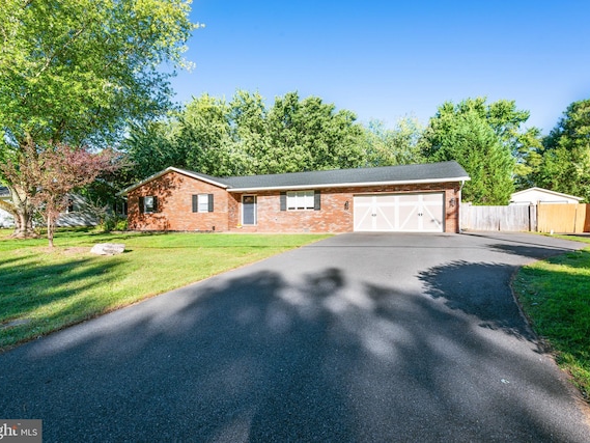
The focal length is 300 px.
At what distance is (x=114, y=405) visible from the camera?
226 cm

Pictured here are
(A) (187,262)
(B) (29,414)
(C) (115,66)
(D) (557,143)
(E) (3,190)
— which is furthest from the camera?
(D) (557,143)

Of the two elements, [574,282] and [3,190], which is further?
[3,190]

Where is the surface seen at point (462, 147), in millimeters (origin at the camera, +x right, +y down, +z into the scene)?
(12357, -5414, 21638)

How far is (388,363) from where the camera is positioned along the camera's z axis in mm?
2762

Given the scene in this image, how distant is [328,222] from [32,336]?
1501cm

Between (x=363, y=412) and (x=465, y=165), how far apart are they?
75.6 ft

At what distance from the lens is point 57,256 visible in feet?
30.2

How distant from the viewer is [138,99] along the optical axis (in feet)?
61.5

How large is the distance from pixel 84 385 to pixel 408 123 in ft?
128

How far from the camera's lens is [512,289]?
16.5 ft

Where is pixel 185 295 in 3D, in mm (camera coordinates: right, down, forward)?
(-1874, 1257, 5143)

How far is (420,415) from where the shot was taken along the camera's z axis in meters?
2.04

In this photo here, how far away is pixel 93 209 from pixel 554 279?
16.9 meters

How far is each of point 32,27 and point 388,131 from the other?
33.2 meters

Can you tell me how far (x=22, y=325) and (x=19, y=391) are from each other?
1873 mm

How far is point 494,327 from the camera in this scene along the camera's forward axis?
140 inches

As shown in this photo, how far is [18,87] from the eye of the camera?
1298cm

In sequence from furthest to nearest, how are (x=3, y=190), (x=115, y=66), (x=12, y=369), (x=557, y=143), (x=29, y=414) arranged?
1. (x=557, y=143)
2. (x=3, y=190)
3. (x=115, y=66)
4. (x=12, y=369)
5. (x=29, y=414)

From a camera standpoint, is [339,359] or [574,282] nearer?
[339,359]

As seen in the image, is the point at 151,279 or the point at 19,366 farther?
the point at 151,279

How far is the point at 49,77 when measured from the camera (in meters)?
13.0

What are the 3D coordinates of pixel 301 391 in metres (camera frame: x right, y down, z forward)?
(0.05, 1.34, 2.36)
